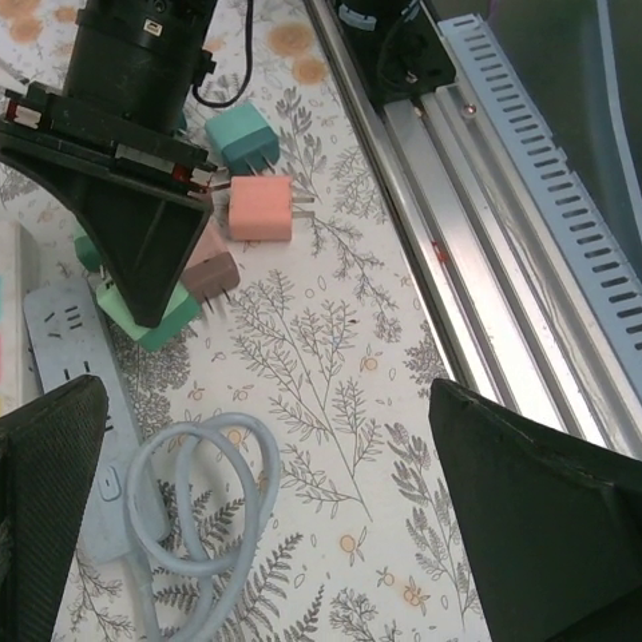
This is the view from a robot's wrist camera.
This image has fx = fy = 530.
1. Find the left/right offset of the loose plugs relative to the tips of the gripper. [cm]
left: 0.2
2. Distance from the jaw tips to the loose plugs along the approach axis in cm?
20.2
